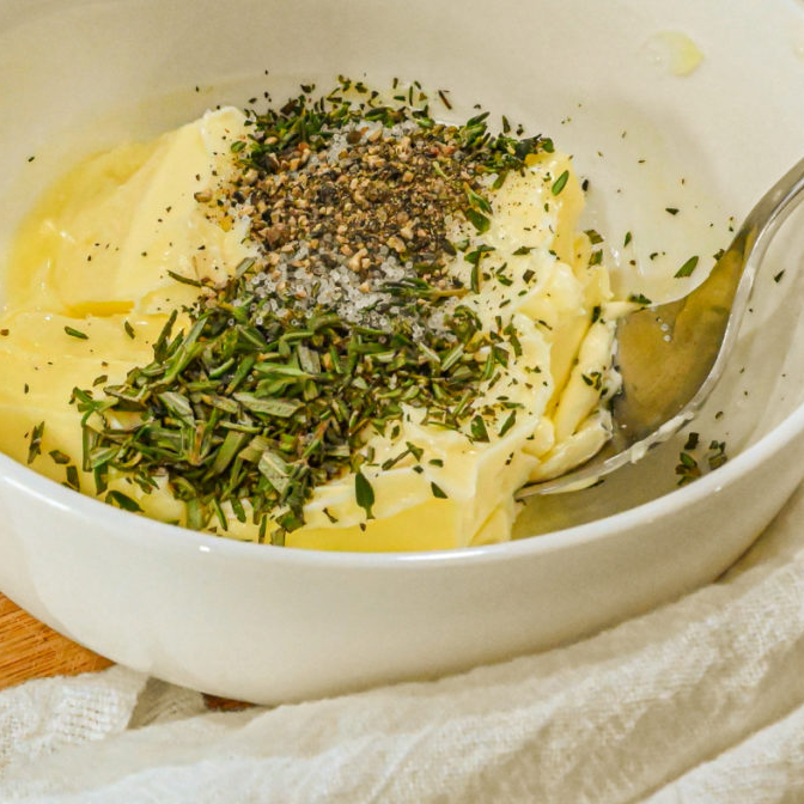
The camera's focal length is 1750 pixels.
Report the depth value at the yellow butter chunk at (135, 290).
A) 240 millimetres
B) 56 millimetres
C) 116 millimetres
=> A)
